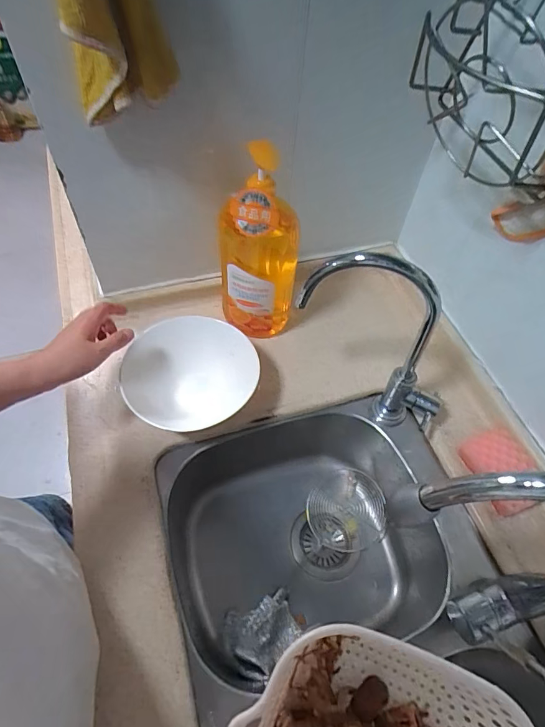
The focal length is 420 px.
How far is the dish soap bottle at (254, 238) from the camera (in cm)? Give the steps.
Edges: (257, 139), (257, 338)
Actual size ≈ 27.4 cm
Size in pixels = 338 - 139 = 199 px
Distance from the camera = focal length * actual size / size in pixels = 420 * 27.4 / 199 = 57.8 cm
